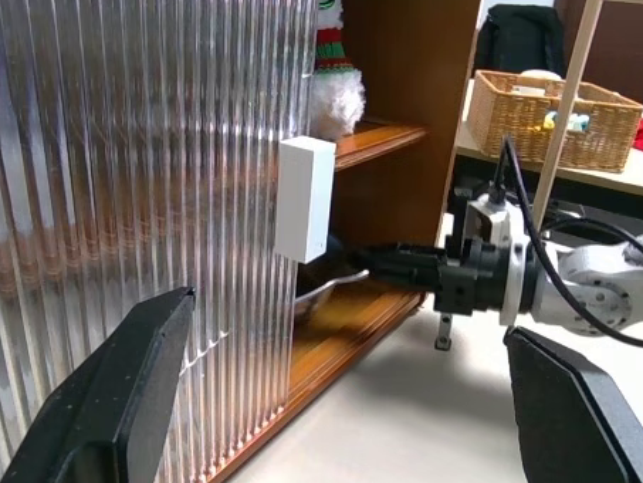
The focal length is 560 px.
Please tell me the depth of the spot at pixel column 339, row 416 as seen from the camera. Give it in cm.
36.6 cm.
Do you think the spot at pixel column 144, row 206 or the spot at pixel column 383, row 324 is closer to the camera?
The spot at pixel column 144, row 206.
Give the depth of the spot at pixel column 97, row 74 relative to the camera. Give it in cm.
17.0 cm.
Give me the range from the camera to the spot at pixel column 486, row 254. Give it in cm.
39.2 cm.
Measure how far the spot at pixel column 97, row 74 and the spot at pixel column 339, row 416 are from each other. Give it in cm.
27.0 cm.
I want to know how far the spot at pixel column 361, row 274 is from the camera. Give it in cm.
46.0 cm.
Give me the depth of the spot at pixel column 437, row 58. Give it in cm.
43.5 cm.
